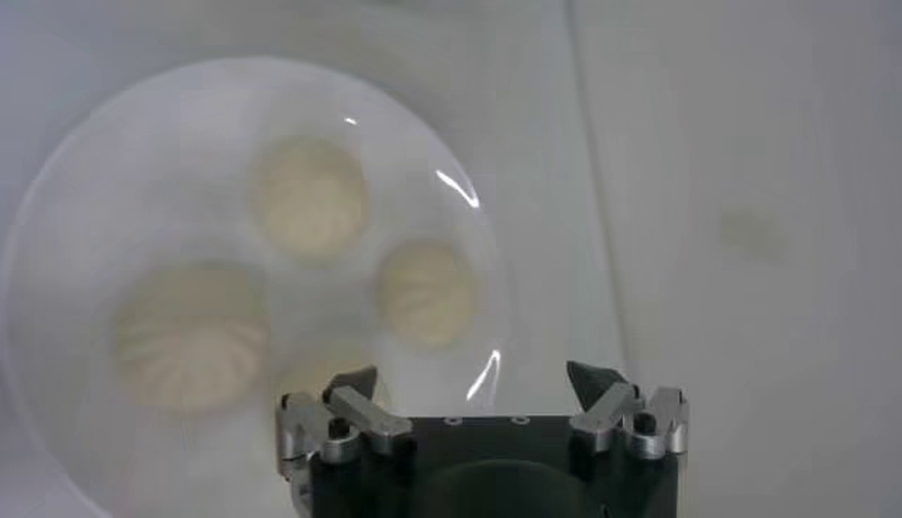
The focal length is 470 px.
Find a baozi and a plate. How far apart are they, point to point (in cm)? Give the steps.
Baozi: pixel (309, 190), depth ≈ 32.7 cm
Plate: pixel (83, 183), depth ≈ 23.9 cm
Offset across the image ≈ 9.1 cm
Depth offset = 32.7 - 23.9 = 8.8 cm
Straight-line distance = sqrt(offset across the image^2 + depth offset^2) = sqrt(9.1^2 + 8.8^2) = 12.7 cm
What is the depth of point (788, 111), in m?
0.401
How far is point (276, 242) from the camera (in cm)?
31.0
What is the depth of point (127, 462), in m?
0.237
